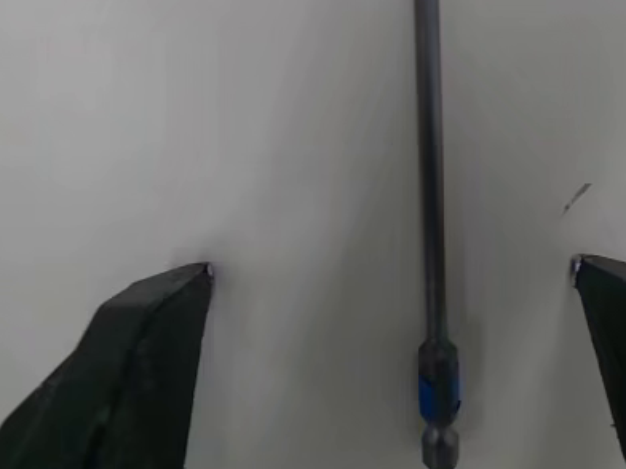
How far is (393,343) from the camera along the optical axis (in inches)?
4.19

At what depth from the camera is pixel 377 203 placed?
0.330 ft

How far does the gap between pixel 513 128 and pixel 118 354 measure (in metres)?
0.07

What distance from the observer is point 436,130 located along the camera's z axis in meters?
0.10

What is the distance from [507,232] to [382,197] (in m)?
0.02

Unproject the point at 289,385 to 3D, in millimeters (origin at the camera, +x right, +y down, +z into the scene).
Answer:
(-4, 26, 109)

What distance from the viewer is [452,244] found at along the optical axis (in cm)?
10.2

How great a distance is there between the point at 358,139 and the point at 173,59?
0.03 meters

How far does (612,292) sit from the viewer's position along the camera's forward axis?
0.09 metres

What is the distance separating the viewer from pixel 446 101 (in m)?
0.10

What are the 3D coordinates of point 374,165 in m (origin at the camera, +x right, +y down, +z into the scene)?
(0.010, -0.011, 0.099)

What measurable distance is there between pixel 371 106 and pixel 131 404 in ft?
0.18

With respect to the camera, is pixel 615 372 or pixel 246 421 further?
pixel 246 421

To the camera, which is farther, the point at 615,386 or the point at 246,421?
the point at 246,421

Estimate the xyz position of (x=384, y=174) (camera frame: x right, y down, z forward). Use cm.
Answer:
(1.1, -0.9, 9.9)

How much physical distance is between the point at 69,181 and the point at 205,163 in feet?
0.07

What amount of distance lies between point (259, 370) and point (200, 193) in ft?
0.11

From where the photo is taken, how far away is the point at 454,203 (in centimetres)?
10.0

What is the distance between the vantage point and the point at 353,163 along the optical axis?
0.10 metres

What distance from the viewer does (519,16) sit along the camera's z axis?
92 millimetres
